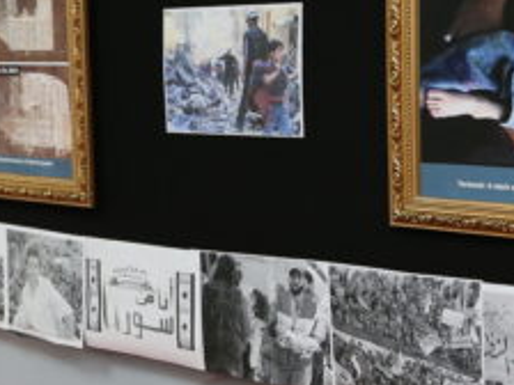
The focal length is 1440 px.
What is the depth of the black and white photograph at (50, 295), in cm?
393.6
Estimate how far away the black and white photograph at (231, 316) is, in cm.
345.5
